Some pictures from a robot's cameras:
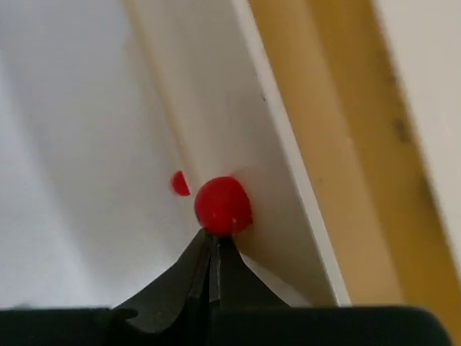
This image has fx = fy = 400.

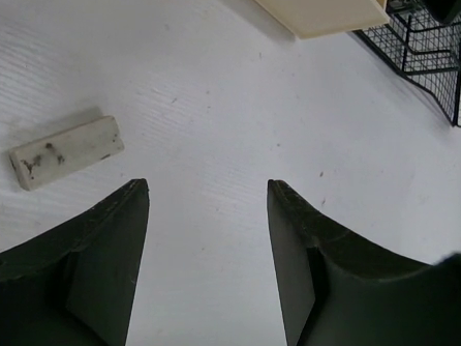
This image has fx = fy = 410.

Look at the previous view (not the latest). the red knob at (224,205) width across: 2 cm
